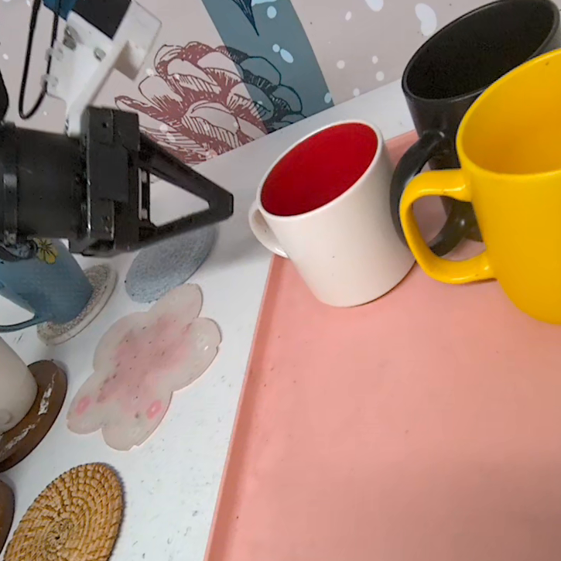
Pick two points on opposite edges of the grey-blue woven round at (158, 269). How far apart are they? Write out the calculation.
Physical span ≈ 10.3 cm
Edge pixels: (124, 286), (214, 244)
Span in the image = sqrt((214 - 124)^2 + (286 - 244)^2) = 99 px
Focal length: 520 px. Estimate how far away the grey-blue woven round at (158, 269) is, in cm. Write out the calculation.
Distance = focal length * physical span / span in the image = 520 * 10.3 / 99 = 54.1 cm
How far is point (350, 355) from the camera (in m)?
0.33
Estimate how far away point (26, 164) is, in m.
0.28
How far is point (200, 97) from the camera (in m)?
0.61
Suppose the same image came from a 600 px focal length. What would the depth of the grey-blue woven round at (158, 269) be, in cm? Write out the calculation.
Distance = focal length * physical span / span in the image = 600 * 10.3 / 99 = 62.4 cm
